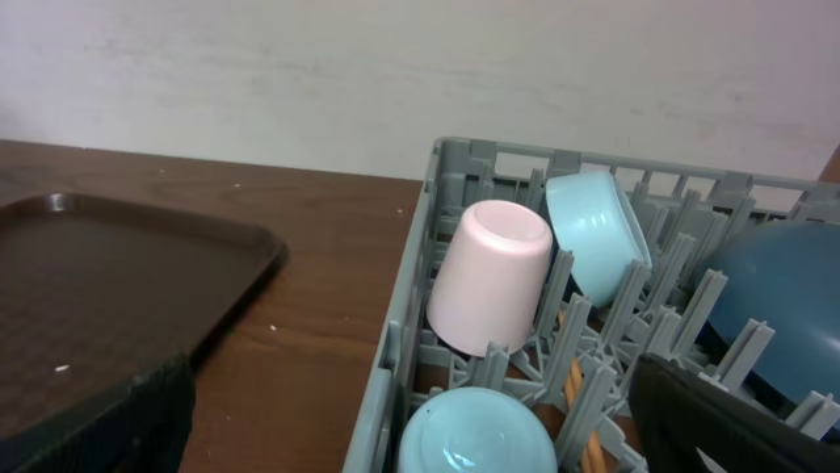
Moving straight along its axis, the tool tip reaches the level of the large blue bowl at (x=777, y=260) after 19.6 centimeters.
The large blue bowl at (x=777, y=260) lies to the gripper's right.
